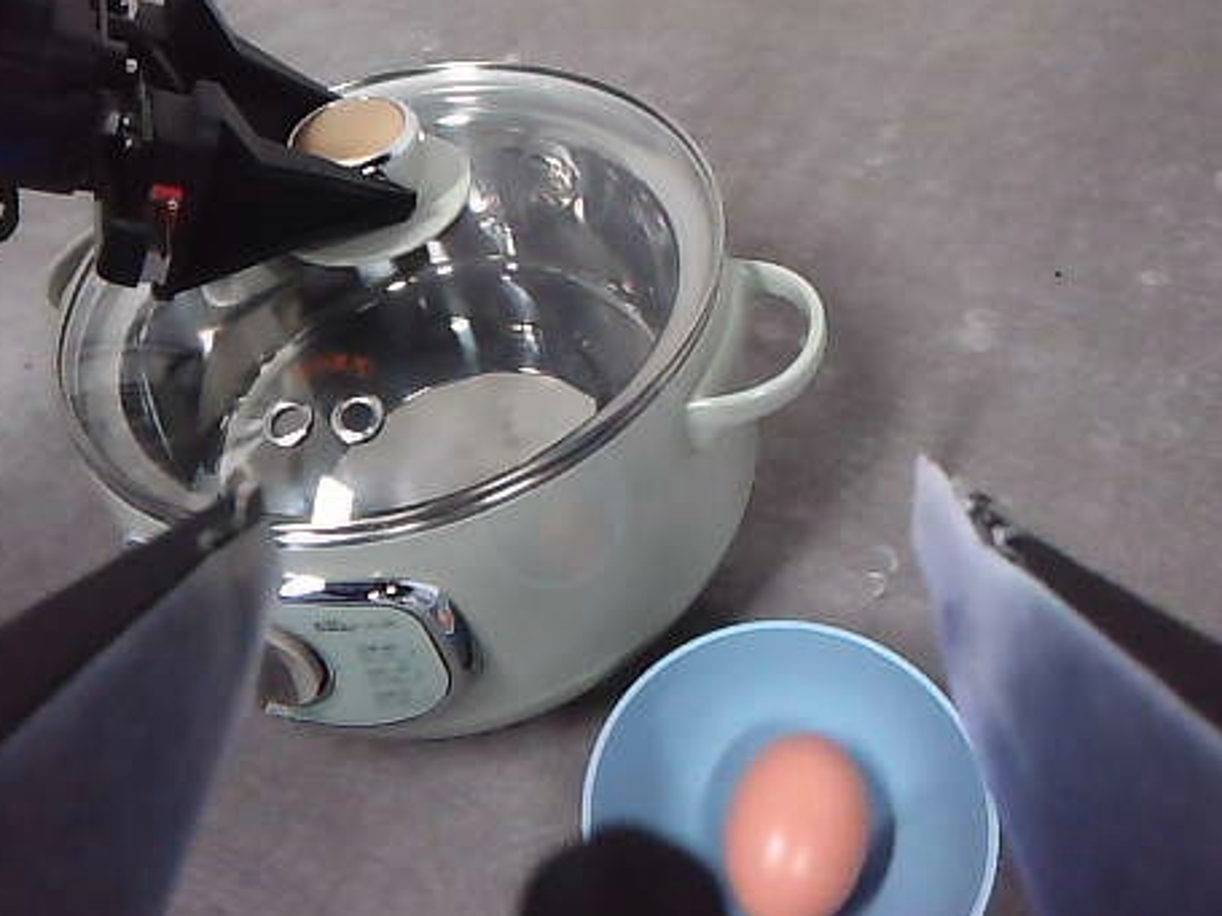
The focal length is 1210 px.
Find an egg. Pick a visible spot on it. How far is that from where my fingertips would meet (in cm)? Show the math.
Where the fingertips would meet: at (603, 517), depth ≈ 13.4 cm
Egg: at (799, 831), depth ≈ 36.3 cm
Ahead = object depth − fingertip depth = 36.3 − 13.4 = 22.9 cm
Right of the fingertips ≈ 5.8 cm
Down from the fingertips ≈ 13.8 cm
Distance = √(ahead² + right² + down²) = √(22.9² + 5.8² + 13.8²) = 27.4 cm
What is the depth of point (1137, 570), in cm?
44.9
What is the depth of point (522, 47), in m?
0.78
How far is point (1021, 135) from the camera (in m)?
0.64
